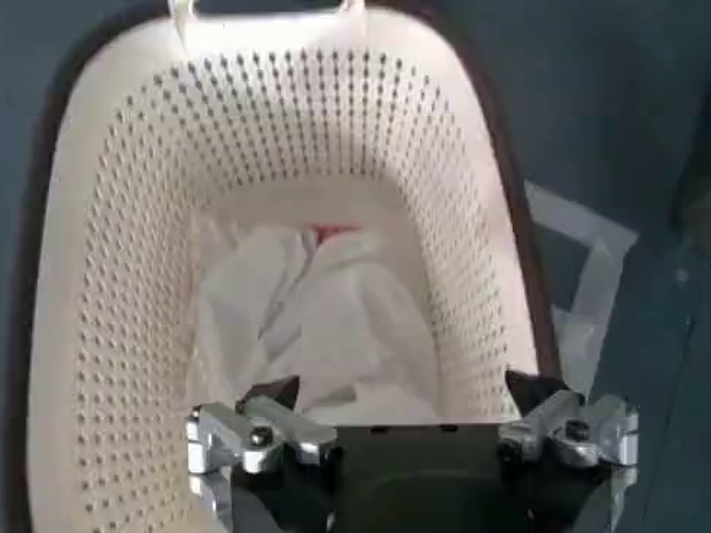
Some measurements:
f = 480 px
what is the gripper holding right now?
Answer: nothing that can be seen
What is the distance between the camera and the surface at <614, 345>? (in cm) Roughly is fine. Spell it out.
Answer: fifty-one centimetres
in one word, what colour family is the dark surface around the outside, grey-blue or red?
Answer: grey-blue
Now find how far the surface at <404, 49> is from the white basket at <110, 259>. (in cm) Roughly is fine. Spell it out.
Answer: twenty-nine centimetres
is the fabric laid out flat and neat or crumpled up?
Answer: it's crumpled up in a loose heap.
